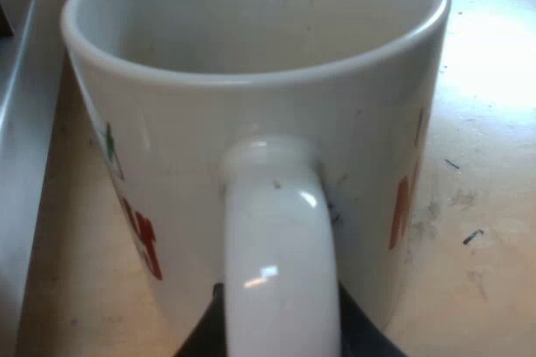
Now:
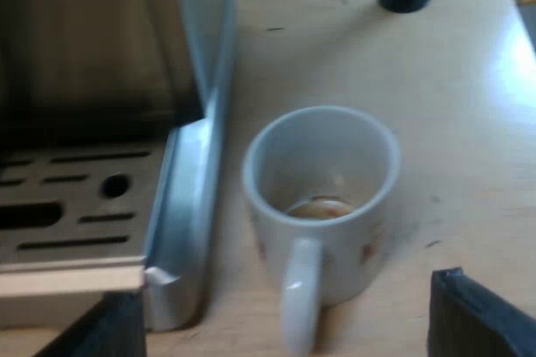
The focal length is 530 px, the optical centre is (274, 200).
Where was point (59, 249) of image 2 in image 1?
out of view
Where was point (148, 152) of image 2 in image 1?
out of view
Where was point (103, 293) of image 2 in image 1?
out of view
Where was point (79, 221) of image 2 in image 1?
out of view
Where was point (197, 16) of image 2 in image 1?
out of view
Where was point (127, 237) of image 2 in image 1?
out of view
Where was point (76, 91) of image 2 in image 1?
out of view
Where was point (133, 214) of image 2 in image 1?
out of view
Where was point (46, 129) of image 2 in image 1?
out of view
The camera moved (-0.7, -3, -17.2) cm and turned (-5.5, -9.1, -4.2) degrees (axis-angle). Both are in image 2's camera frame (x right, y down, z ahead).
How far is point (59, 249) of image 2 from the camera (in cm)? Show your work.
Match in image 1: out of view, so can't triangulate
Estimated depth ≈ 31.2 cm
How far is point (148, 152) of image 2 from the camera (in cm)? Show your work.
Match in image 1: out of view, so can't triangulate
Estimated depth ≈ 35.3 cm
